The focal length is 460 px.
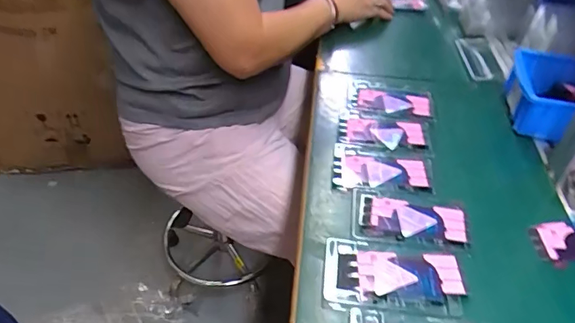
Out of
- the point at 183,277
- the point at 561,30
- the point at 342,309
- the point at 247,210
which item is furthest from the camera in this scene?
the point at 183,277

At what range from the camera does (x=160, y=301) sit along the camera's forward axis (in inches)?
45.24

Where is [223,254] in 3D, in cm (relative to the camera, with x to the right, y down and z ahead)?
(-17.0, 24.9, 123.1)

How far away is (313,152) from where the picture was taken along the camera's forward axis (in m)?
0.597

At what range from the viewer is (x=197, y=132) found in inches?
31.16

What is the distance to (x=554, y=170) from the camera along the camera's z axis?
22.12 inches

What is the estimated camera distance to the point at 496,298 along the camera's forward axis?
43.9cm

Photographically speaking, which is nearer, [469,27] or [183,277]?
[469,27]

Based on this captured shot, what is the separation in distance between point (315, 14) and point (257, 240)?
0.403 metres

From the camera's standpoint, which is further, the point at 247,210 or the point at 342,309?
the point at 247,210

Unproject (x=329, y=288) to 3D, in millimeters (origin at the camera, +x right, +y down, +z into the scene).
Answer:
(39, 118, 431)

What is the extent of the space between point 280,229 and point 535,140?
410 mm

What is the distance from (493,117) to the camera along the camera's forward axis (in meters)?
0.683

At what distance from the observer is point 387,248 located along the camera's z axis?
47.7 centimetres

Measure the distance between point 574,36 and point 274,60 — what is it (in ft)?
1.441

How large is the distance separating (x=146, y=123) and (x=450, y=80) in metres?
0.512

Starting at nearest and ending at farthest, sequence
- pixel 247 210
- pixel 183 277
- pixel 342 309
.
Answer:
pixel 342 309 < pixel 247 210 < pixel 183 277

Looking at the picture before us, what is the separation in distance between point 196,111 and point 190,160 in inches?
3.37

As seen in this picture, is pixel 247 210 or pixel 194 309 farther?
pixel 194 309

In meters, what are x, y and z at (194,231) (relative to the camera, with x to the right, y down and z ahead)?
(-0.262, 0.195, 1.294)

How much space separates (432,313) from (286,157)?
427 millimetres

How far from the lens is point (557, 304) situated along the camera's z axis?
437 millimetres

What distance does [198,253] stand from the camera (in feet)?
4.303
